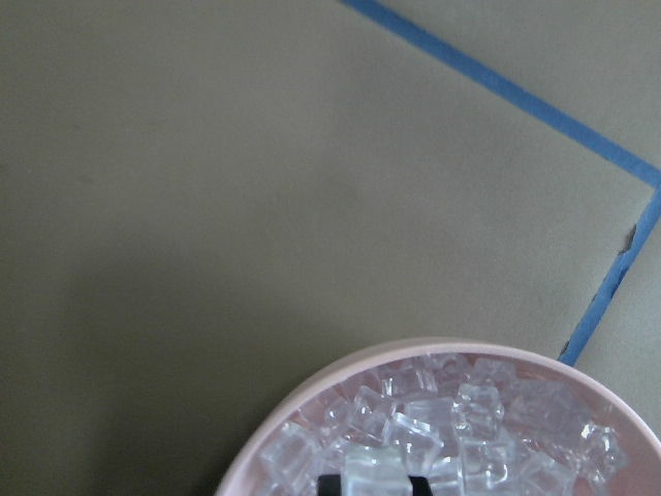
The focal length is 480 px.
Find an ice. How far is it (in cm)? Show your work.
Pixel: (413, 424)
Opposite edges: (390, 419), (432, 461)
Span in the image = sqrt((432 - 390)^2 + (461 - 419)^2) = 59 px
Real span: about 2.5 cm
Depth = focal length * real span / span in the image = 480 * 2.5 / 59 = 20.3 cm
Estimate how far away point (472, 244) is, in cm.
27.6
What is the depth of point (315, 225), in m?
0.272
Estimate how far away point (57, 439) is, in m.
0.276
